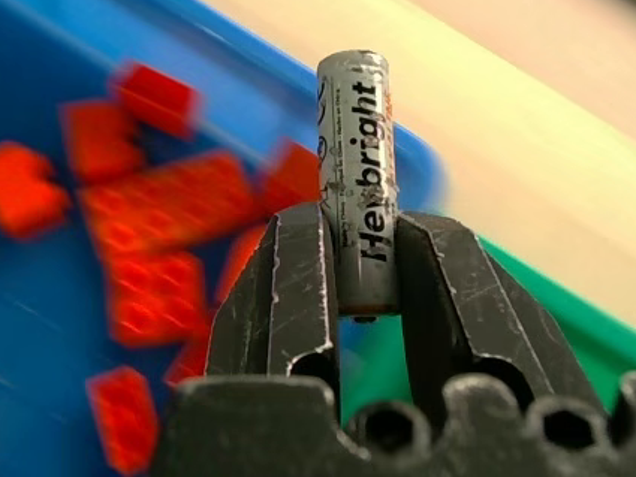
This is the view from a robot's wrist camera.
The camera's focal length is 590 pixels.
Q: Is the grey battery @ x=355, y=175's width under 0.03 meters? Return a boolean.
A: True
